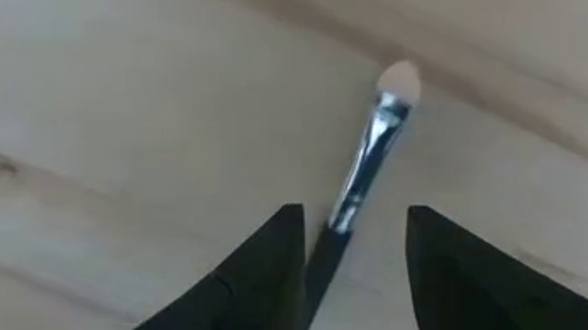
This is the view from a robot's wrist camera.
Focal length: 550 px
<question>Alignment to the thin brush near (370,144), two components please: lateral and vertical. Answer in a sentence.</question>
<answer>The lateral and vertical move bringing the gripper in line with the thin brush near (370,144) is 4 millimetres to the right and 12 millimetres up.</answer>
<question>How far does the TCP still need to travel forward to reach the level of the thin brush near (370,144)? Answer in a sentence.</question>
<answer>The fingertips would draw level with the thin brush near (370,144) after a forward move of 11 millimetres.</answer>
